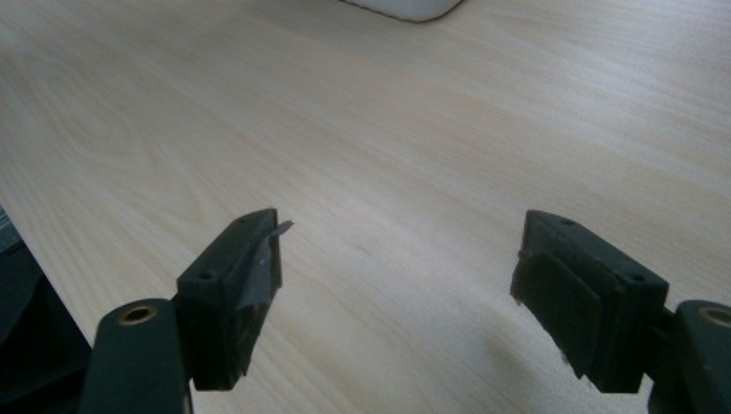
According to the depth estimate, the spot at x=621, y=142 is 15.7 cm from the camera.
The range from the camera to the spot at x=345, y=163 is 17.6 cm.
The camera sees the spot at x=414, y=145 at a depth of 17.5 cm.
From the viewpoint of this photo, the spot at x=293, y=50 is 23.0 cm away.
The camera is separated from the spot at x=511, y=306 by 13.0 cm.
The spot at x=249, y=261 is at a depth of 7.9 cm.
